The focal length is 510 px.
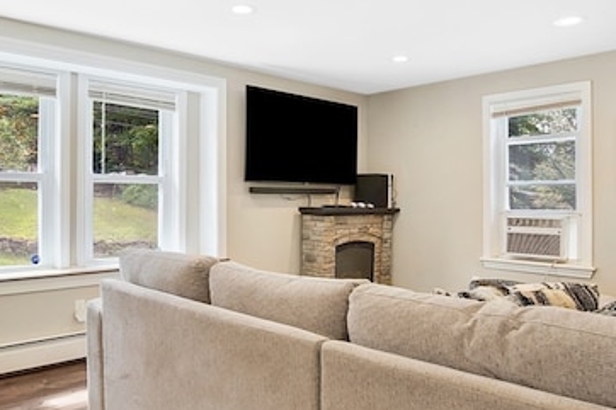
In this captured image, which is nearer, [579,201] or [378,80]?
[579,201]

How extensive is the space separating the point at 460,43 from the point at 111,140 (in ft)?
9.37

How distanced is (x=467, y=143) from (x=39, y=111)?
3742 millimetres

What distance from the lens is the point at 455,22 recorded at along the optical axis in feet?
11.4

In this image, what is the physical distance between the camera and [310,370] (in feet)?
4.91

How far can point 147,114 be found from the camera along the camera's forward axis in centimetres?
439

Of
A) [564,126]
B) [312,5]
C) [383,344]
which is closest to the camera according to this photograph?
[383,344]

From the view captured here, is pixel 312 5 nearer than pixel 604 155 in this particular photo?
Yes

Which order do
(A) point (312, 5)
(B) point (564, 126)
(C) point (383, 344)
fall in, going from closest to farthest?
1. (C) point (383, 344)
2. (A) point (312, 5)
3. (B) point (564, 126)

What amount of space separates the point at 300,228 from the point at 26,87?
108 inches

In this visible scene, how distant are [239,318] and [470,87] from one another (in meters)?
3.99

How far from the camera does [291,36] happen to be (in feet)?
12.3

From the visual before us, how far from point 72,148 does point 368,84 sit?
9.67 ft

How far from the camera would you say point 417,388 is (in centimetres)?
127

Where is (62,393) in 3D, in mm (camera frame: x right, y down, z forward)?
(-1481, 1134, 3056)

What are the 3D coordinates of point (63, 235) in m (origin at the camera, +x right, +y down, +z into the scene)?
(-1.82, 0.23, 3.77)

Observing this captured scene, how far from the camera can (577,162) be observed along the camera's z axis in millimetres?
4386

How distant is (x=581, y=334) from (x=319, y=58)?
3.59 metres

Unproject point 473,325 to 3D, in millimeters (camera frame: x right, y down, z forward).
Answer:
(406, 296, 1285)

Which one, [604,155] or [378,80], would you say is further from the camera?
[378,80]

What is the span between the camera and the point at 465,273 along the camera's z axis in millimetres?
4975

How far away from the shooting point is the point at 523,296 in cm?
171

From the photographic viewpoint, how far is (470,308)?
52.6 inches
